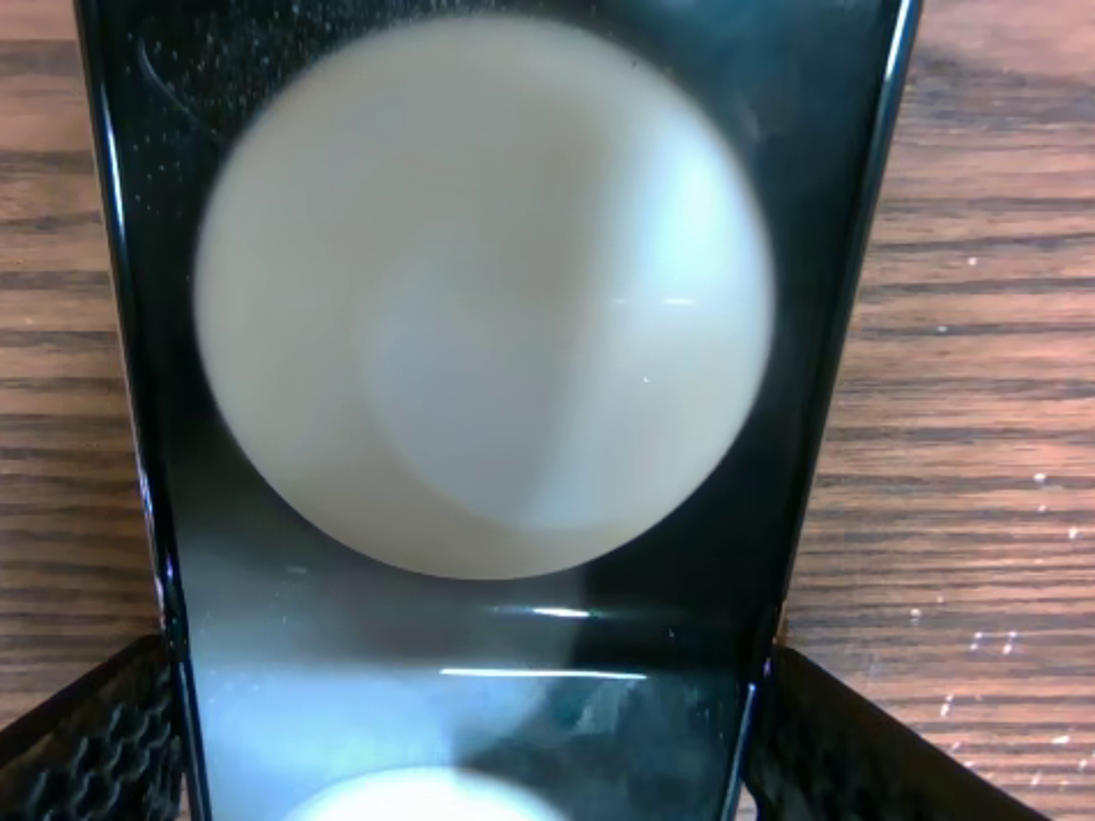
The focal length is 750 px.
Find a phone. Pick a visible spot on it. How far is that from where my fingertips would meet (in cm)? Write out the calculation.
Where the fingertips would meet: at (470, 679), depth ≈ 9.5 cm
Phone: at (479, 346), depth ≈ 7.4 cm
Ahead = object depth - fingertip depth = 7.4 - 9.5 = -2.1 cm
Right of the fingertips ≈ 0.1 cm
Down from the fingertips ≈ -4.1 cm
Total distance = √(ahead² + right² + down²) = √((-2.1)² + 0.1² + (-4.1)²) = 4.6 cm
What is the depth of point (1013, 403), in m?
0.084
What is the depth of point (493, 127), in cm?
6.8
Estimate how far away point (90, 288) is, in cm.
8.2
